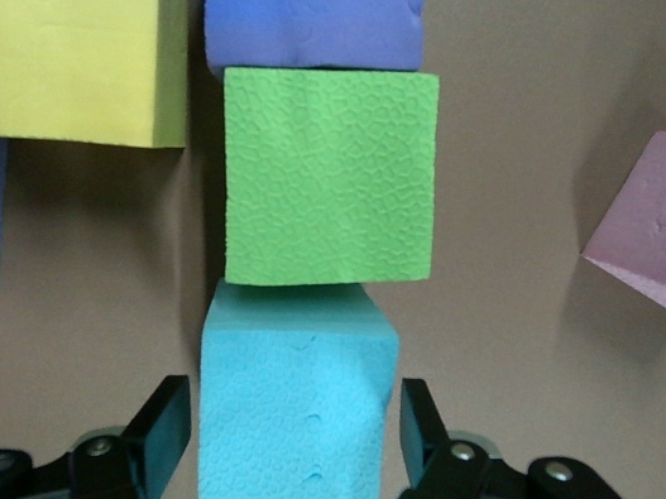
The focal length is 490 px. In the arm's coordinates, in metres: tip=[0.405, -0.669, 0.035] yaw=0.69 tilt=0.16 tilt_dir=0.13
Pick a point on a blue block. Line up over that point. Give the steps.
Blue block: at (296, 397)
Where the gripper would land: (295, 413)
Offset right in the picture ≈ -0.001 m
Offset up in the picture ≈ 0.020 m
Picture right, in the arm's axes = (cos(yaw), sin(yaw)) = (cos(0.69), sin(0.69)) = (0.771, 0.637)
Picture up, in the arm's axes = (-sin(yaw), cos(yaw)) = (-0.637, 0.771)
Move = offset right · picture right + offset up · picture up = -0.001 · (0.771, 0.637) + 0.020 · (-0.637, 0.771) = (-0.014, 0.015) m
Goal = tip + move = (0.405, -0.669) + (-0.014, 0.015) = (0.391, -0.654) m
Length of the move = √((-0.014)² + 0.015²) = 0.021 m
Lined up before the move (within 0.02 m)? 0.021 ≥ 0.02, so no
